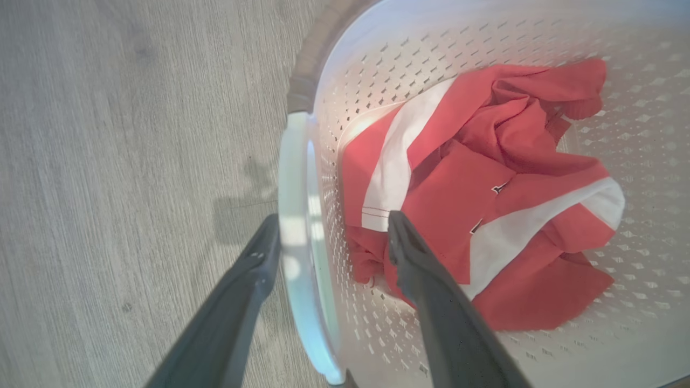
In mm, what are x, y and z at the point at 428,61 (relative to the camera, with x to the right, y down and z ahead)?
(60, -88, 185)

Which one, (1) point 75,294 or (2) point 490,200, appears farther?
(1) point 75,294

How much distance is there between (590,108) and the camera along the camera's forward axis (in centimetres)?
22.5

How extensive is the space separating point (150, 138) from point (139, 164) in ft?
0.091

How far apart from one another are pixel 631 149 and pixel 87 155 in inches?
19.97

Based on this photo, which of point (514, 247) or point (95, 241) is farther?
point (95, 241)

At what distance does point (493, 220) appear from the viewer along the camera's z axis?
20.4cm

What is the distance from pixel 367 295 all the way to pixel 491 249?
0.106m

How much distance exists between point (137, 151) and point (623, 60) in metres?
0.430

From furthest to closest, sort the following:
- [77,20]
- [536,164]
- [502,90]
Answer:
1. [77,20]
2. [502,90]
3. [536,164]

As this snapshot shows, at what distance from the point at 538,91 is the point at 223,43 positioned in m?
0.292

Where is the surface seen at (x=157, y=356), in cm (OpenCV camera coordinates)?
(-19.6, 17.9, 26.8)

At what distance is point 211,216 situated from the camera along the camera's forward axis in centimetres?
26.4

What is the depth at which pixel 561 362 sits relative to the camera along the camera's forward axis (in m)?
0.167

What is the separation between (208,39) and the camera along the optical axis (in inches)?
10.11

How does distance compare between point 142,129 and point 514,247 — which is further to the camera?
point 142,129

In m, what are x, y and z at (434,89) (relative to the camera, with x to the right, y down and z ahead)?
(0.075, -0.081, 0.219)

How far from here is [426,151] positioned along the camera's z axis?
0.699 ft

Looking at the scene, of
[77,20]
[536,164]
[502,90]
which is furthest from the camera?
[77,20]

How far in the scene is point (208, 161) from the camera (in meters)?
0.262

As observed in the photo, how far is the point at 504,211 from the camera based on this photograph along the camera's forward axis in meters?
0.199

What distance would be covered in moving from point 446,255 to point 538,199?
7.6 centimetres

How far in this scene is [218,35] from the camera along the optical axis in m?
0.257
